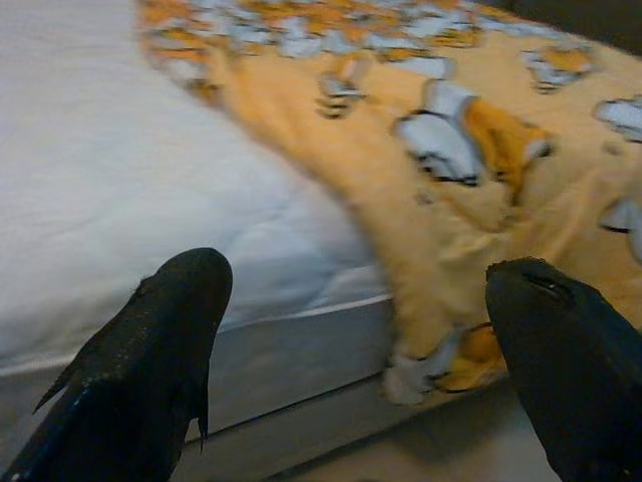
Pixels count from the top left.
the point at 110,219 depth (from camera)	40.1 cm.
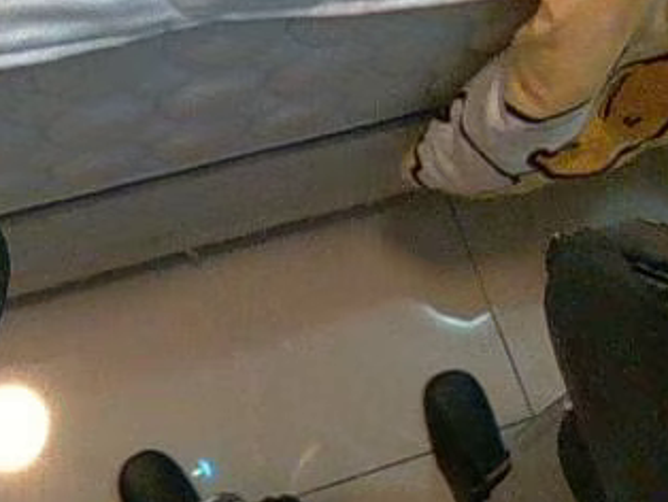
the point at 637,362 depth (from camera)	8.8 cm.
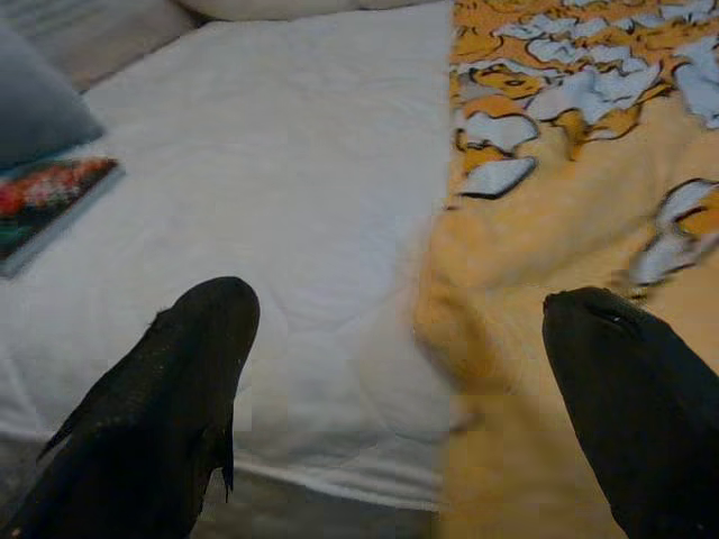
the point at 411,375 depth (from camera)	33.4 cm.
